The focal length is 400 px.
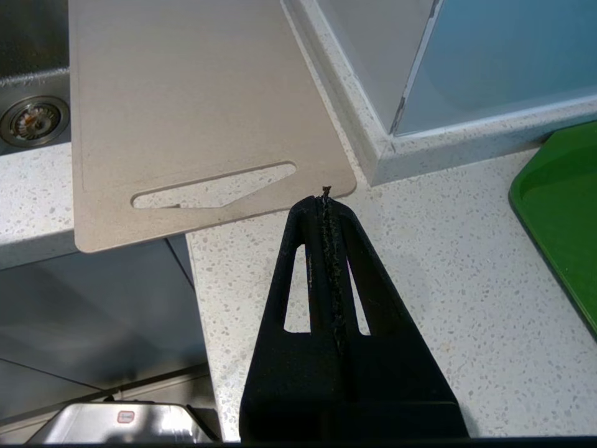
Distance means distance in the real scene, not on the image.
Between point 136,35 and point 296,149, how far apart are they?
0.242m

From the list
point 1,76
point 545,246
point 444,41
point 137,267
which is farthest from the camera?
point 1,76

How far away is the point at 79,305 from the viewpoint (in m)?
0.474

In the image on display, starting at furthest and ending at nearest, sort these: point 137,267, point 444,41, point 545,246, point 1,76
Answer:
point 1,76 → point 137,267 → point 545,246 → point 444,41

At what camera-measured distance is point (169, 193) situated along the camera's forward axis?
1.166 ft

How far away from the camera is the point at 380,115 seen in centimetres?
33.1

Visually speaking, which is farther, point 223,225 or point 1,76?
point 1,76

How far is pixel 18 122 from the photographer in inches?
26.69

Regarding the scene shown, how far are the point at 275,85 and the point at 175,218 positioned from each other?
0.173 meters

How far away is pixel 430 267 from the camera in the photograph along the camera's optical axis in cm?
32.4

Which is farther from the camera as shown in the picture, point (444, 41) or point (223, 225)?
point (223, 225)

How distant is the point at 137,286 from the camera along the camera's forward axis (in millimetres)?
466

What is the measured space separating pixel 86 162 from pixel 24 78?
52.1cm

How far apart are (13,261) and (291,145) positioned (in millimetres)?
274

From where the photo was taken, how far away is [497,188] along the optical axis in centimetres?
36.5

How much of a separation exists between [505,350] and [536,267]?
79 millimetres

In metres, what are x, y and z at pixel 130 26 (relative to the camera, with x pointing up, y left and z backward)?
(0.226, 0.192, -0.451)

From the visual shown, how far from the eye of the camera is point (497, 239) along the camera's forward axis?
0.339 m

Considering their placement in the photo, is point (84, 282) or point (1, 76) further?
point (1, 76)

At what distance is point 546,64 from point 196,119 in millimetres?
296

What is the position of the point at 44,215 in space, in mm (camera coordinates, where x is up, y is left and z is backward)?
(7, 225, -345)

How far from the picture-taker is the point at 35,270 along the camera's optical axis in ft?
1.250

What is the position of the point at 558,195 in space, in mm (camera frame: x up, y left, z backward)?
(25, -229, -361)
